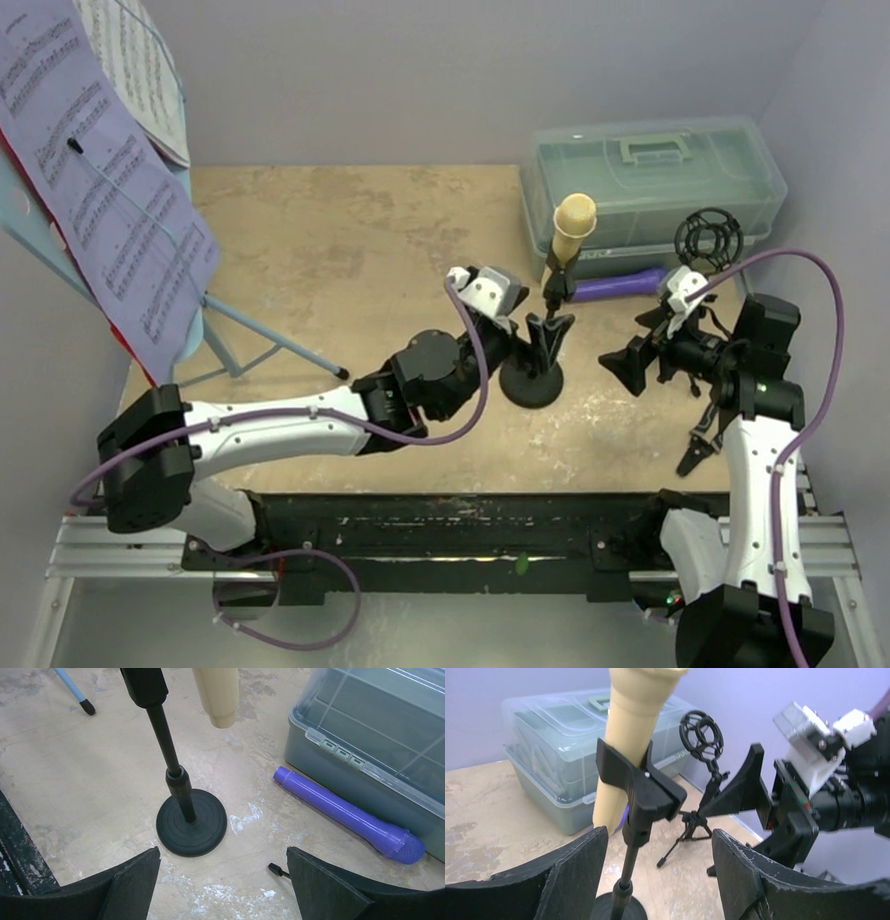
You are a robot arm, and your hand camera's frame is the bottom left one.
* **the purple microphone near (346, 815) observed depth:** 34.2 cm
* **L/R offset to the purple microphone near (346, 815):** 18.6 cm to the right
